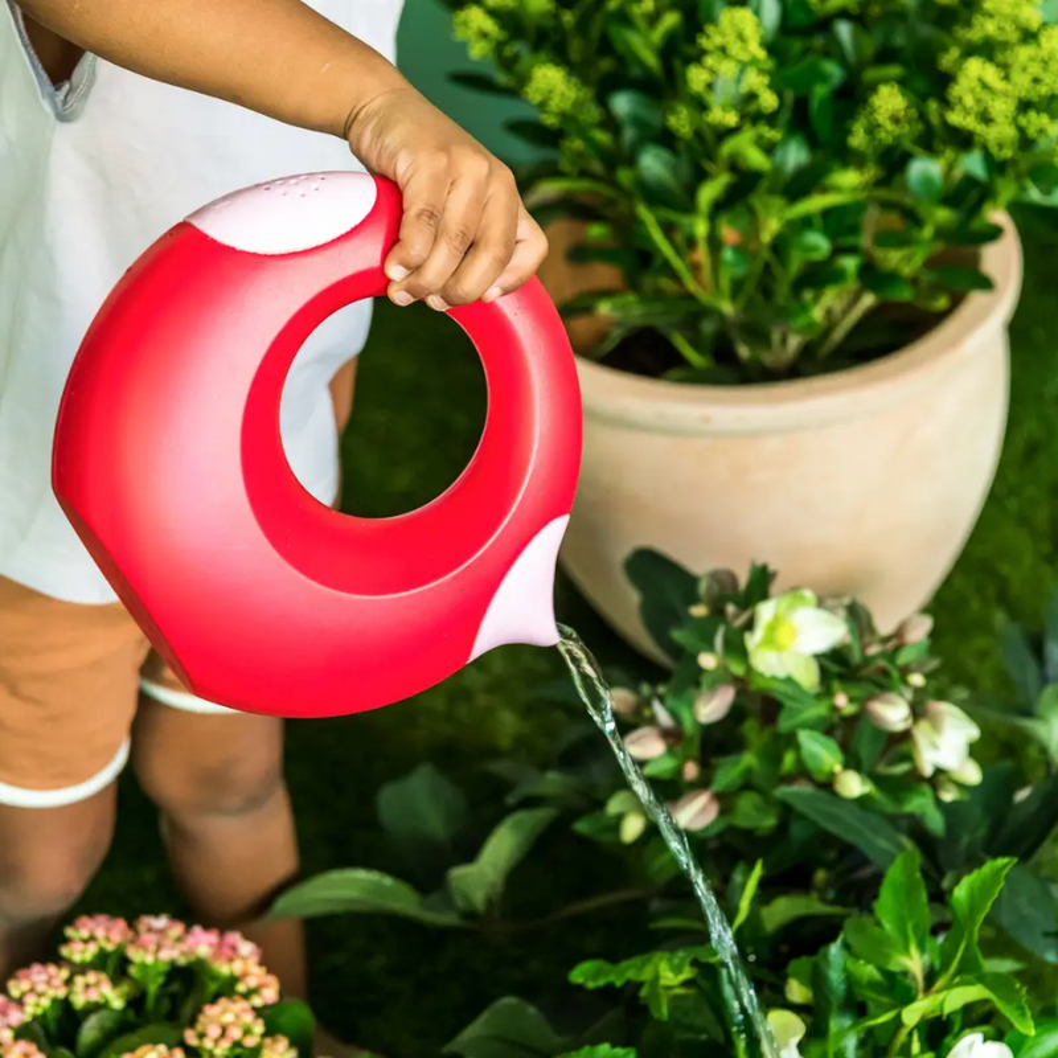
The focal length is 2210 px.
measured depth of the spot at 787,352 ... 5 ft
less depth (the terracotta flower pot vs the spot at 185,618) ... The spot at 185,618
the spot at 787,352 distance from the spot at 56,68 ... 2 ft
